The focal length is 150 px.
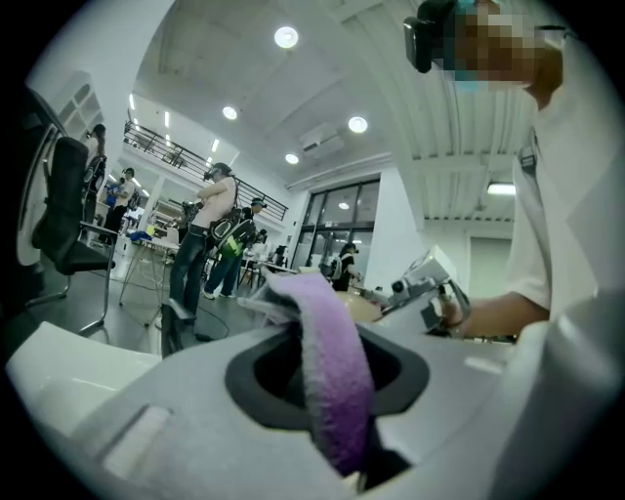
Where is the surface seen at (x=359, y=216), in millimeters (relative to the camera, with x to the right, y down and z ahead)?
(1373, -1094, 5008)

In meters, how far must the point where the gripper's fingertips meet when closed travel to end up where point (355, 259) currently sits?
4.616

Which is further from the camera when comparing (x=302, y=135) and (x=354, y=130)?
(x=302, y=135)

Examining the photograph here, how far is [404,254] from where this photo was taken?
3.361m

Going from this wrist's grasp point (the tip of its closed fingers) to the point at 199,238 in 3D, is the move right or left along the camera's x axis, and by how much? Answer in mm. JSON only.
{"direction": "left", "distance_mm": 1023}

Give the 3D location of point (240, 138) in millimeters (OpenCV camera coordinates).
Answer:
(-3344, -4585, 4886)

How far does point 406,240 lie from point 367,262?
4.304ft

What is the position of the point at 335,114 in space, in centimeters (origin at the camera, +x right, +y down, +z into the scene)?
(47.1, -425.1, 375.4)

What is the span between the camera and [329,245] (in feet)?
17.764

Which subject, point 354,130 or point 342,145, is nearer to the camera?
point 354,130

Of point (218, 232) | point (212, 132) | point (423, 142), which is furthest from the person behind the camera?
point (212, 132)

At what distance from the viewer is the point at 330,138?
4470 mm

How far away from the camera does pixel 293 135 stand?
4930mm

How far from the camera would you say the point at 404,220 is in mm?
3587

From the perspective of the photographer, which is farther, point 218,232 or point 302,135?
point 302,135

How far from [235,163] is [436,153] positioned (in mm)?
6764

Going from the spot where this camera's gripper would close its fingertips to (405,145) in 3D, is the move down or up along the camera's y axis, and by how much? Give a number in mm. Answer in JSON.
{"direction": "up", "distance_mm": 1265}

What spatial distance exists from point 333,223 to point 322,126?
11.344ft

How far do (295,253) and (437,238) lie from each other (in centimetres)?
526.7

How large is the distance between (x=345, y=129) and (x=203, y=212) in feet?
17.155

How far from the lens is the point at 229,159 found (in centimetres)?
559.5

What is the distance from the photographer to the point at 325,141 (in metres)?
4.617

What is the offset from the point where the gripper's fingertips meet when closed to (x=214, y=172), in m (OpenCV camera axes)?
(-1.057, -0.797, 1.068)

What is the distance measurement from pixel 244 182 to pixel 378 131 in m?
5.415

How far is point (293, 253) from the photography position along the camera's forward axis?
639.7 cm

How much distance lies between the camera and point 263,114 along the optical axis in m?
4.074

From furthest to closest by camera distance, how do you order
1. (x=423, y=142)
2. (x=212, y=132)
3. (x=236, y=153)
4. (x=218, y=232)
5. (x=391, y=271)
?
1. (x=236, y=153)
2. (x=212, y=132)
3. (x=391, y=271)
4. (x=423, y=142)
5. (x=218, y=232)
